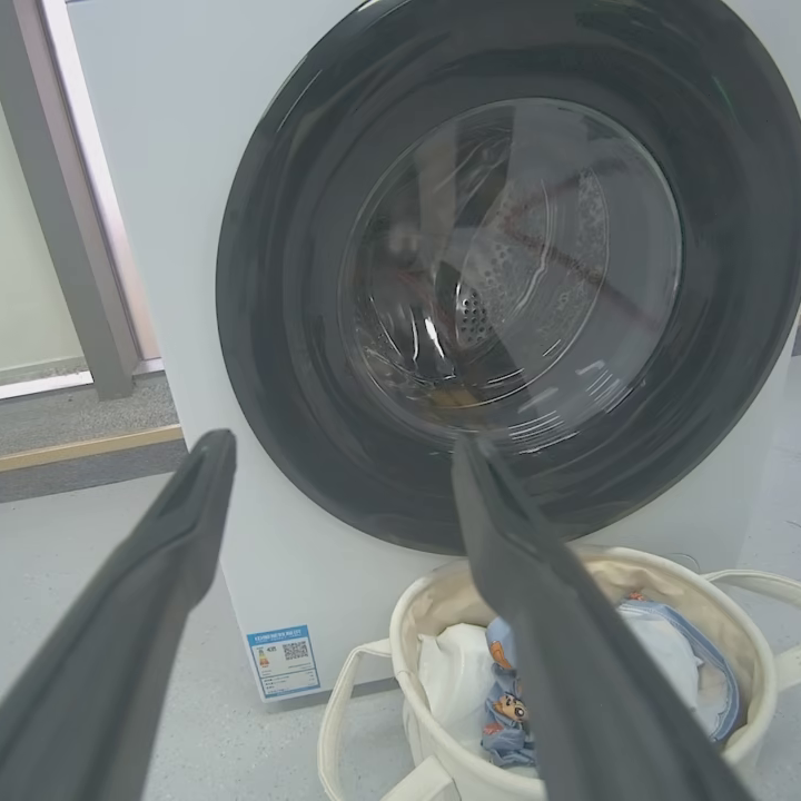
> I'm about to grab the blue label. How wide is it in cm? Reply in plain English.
Roughly 6.5 centimetres.
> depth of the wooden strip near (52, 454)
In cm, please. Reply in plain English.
Depth: 123.3 centimetres.
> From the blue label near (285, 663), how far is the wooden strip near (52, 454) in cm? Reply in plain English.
It comes to 87.6 centimetres.
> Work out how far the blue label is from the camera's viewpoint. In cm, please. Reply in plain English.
Close to 62.0 centimetres.
